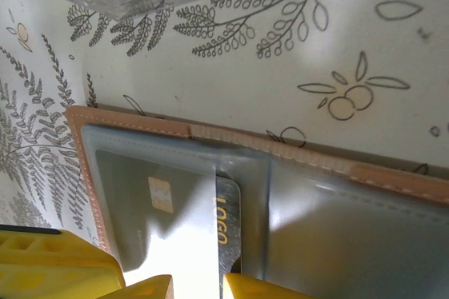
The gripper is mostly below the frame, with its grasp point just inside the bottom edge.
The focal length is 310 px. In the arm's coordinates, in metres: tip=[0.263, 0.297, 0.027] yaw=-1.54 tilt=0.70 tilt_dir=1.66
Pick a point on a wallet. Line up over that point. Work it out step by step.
Wallet: at (350, 233)
Spot straight below the gripper: (221, 266)
Error right in the picture: about 0.033 m
Error up in the picture: about 0.029 m
Picture right, in the arm's axes = (cos(yaw), sin(yaw)) = (cos(-1.54), sin(-1.54)) = (0.031, -1.000)
Picture up, in the arm's axes = (-sin(yaw), cos(yaw)) = (1.000, 0.031)
Move = error right * picture right + error up * picture up = 0.033 * (0.031, -1.000) + 0.029 * (1.000, 0.031) = (0.030, -0.032) m
Target = tip + move = (0.263, 0.297) + (0.030, -0.032) = (0.293, 0.265) m
Distance to move = sqrt(0.030^2 + (-0.032)^2) = 0.044 m
Lined up before the move (within 0.02 m)? 0.044 >= 0.02, so no
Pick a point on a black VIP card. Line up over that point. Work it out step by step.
Black VIP card: at (227, 189)
Spot straight below the gripper: (221, 266)
Error right in the picture: about 0.001 m
Error up in the picture: about 0.029 m
Picture right, in the arm's axes = (cos(yaw), sin(yaw)) = (cos(-1.54), sin(-1.54)) = (0.031, -1.000)
Picture up, in the arm's axes = (-sin(yaw), cos(yaw)) = (1.000, 0.031)
Move = error right * picture right + error up * picture up = 0.001 * (0.031, -1.000) + 0.029 * (1.000, 0.031) = (0.029, 0.000) m
Target = tip + move = (0.263, 0.297) + (0.029, 0.000) = (0.292, 0.297) m
Distance to move = sqrt(0.029^2 + 0.000^2) = 0.029 m
Lined up before the move (within 0.02 m)? 0.029 >= 0.02, so no
